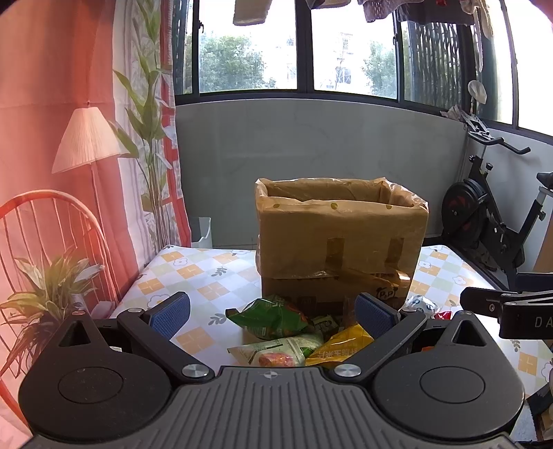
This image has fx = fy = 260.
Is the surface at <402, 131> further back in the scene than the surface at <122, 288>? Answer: yes
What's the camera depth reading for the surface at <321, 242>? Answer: approximately 40 cm
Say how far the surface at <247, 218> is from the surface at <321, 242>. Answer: approximately 135 cm
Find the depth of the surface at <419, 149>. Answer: approximately 160 cm
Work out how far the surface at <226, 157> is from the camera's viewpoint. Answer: approximately 155 cm
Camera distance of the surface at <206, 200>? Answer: approximately 165 cm
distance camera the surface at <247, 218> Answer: approximately 173 cm
